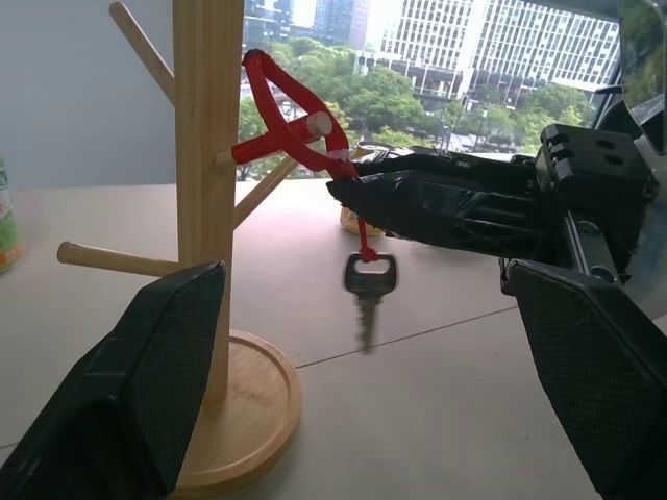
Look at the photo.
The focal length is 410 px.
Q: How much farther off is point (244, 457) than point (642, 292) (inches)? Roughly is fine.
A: 4
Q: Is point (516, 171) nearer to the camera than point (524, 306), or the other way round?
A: point (524, 306)
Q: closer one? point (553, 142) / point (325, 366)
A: point (553, 142)
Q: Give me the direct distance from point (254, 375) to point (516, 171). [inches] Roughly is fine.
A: 9
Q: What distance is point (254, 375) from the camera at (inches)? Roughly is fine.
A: 12
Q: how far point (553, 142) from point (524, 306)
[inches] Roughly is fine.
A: 3
